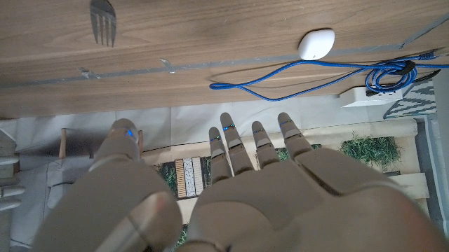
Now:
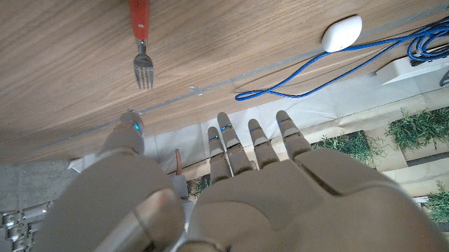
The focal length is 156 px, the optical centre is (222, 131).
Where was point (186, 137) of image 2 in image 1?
[153, 119]
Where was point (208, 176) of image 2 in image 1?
[170, 165]
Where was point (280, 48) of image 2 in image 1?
[259, 43]
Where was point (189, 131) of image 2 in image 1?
[157, 113]
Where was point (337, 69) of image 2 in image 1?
[308, 82]
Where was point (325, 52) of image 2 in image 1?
[300, 60]
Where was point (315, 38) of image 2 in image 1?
[293, 42]
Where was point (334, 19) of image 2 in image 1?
[312, 27]
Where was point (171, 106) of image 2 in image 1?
[138, 78]
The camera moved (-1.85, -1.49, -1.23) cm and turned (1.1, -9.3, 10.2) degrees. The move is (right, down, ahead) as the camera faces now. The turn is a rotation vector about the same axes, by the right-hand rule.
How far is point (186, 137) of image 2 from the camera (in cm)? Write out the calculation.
In image 1: (153, 119)
Lens distortion: small
Without the rotation = (153, 119) rotated by (-1.1, 9.3, -10.2) degrees = (181, 132)
Shift in x = 181 - 186 = -5 px, too small to triangulate
Depth by eye ≈ 66.5 cm
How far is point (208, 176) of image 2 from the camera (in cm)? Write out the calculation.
In image 1: (170, 165)
Lens distortion: small
Without the rotation = (170, 165) rotated by (-1.1, 9.3, -10.2) degrees = (203, 173)
Shift in x = 203 - 208 = -5 px, too small to triangulate
Depth by eye ≈ 59.5 cm
